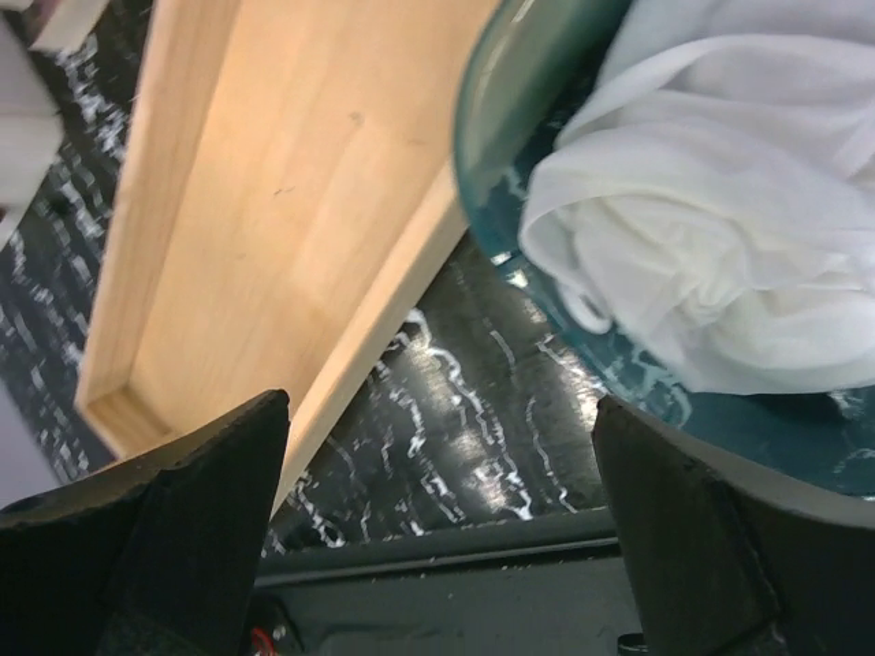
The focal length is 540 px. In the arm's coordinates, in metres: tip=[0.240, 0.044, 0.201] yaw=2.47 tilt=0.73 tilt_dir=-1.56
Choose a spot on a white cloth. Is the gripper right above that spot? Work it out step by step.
White cloth: at (700, 212)
Where the gripper would land: (560, 307)
Offset right in the image ≈ 0.051 m
Offset up in the image ≈ 0.043 m
Image right, in the arm's axes = (cos(yaw), sin(yaw)) = (cos(2.47), sin(2.47)) = (-0.783, 0.622)
Image up, in the arm's axes = (-sin(yaw), cos(yaw)) = (-0.622, -0.783)
Move = offset right · image right + offset up · image up = 0.051 · (-0.783, 0.622) + 0.043 · (-0.622, -0.783) = (-0.067, -0.002) m
Target = tip + move = (0.240, 0.044) + (-0.067, -0.002) = (0.173, 0.042) m
Distance to move = √((-0.067)² + (-0.002)²) = 0.067 m
Lined up (within 0.02 m)? 0.067 ≥ 0.02, so no
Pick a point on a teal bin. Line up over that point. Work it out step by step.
Teal bin: at (539, 53)
Where the gripper would land: (560, 307)
Offset right in the image ≈ -0.020 m
Offset up in the image ≈ 0.108 m
Image right, in the arm's axes = (cos(yaw), sin(yaw)) = (cos(2.47), sin(2.47)) = (-0.783, 0.622)
Image up, in the arm's axes = (-sin(yaw), cos(yaw)) = (-0.622, -0.783)
Move = offset right · image right + offset up · image up = -0.020 · (-0.783, 0.622) + 0.108 · (-0.622, -0.783) = (-0.052, -0.097) m
Target = tip + move = (0.240, 0.044) + (-0.052, -0.097) = (0.188, -0.053) m
Distance to move = √((-0.052)² + (-0.097)²) = 0.110 m
Lined up before the move (within 0.02 m)? 0.110 ≥ 0.02, so no
